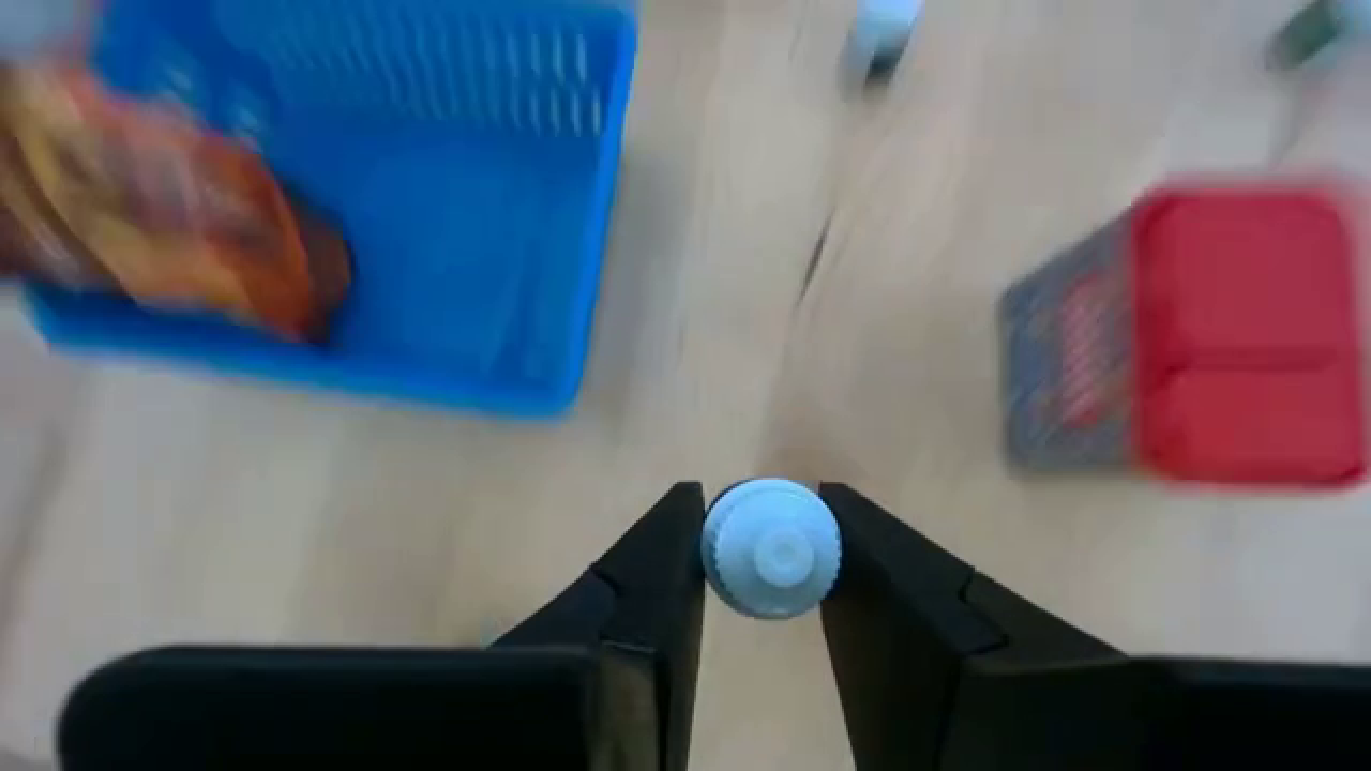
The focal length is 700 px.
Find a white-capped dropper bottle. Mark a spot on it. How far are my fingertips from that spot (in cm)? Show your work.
Where the fingertips would meet: pixel (756, 514), depth ≈ 11.0 cm
White-capped dropper bottle: pixel (772, 549), depth ≈ 8.0 cm
Forward = object depth - fingertip depth = 8.0 - 11.0 = -3.0 cm
Right of the fingertips ≈ -0.1 cm
Down from the fingertips ≈ -0.1 cm
Distance = √(forward² + right² + down²) = √((-3.0)² + (-0.1)² + (-0.1)²) = 3.0 cm
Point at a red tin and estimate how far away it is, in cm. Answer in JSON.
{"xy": [1232, 322], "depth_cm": 14.1}
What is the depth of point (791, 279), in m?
0.232
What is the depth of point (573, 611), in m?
0.065
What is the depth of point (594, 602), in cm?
6.7
